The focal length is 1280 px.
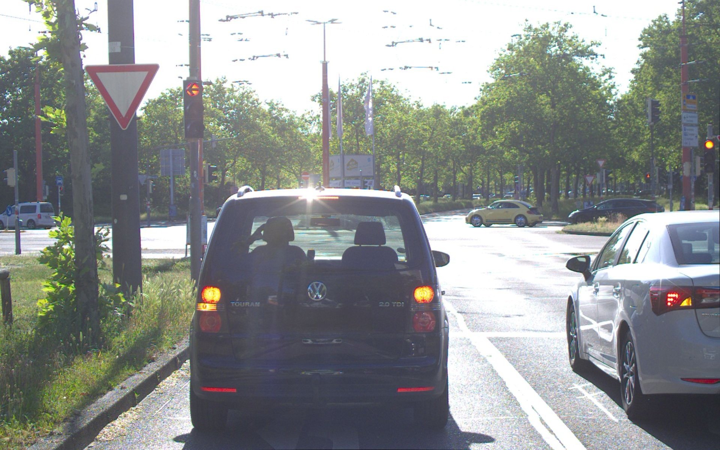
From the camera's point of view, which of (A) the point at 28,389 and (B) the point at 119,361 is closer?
(A) the point at 28,389

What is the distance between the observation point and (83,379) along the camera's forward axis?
32.0 ft

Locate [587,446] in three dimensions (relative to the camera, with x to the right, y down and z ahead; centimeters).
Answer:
(146, 142, 813)

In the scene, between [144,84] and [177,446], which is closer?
[177,446]

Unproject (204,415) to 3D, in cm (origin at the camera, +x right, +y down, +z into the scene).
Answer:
(-100, 127, 842)

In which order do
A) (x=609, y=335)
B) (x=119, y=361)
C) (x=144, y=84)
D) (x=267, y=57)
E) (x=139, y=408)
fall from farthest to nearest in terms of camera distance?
(x=267, y=57)
(x=144, y=84)
(x=119, y=361)
(x=609, y=335)
(x=139, y=408)

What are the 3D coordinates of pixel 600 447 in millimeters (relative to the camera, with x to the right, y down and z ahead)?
(1538, 1426, 8141)

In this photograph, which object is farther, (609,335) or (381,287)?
(609,335)

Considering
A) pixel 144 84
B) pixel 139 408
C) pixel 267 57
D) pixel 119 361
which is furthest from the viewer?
pixel 267 57

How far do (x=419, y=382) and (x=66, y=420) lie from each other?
2.28m

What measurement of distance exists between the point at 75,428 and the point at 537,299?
13.9 metres

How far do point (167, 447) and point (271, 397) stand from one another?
2.54ft

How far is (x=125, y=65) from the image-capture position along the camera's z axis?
47.7ft

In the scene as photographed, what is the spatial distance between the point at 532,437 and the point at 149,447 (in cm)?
249

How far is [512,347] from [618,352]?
153 inches

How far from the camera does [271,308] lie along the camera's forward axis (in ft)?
26.0

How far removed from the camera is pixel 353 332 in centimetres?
805

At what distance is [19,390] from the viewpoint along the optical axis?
8.72 m

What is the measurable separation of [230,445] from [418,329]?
143 cm

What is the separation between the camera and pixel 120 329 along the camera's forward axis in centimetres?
1210

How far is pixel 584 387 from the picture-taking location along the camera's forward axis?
35.6 ft

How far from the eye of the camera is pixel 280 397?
795 cm

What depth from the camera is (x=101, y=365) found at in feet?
34.5
